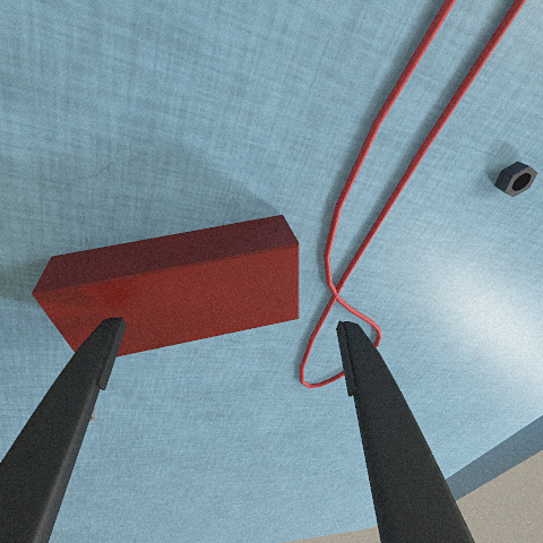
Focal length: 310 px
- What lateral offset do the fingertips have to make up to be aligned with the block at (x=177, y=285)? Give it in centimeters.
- left by 2.1cm
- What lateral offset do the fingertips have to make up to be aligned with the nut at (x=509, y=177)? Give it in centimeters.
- right by 12.2cm
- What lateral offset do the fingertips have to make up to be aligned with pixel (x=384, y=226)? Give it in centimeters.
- right by 7.1cm
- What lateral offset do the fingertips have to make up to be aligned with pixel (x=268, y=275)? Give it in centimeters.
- right by 1.4cm
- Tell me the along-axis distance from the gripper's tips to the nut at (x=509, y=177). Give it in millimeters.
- ~66mm
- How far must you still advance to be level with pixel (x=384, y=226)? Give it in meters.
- ~0.057m
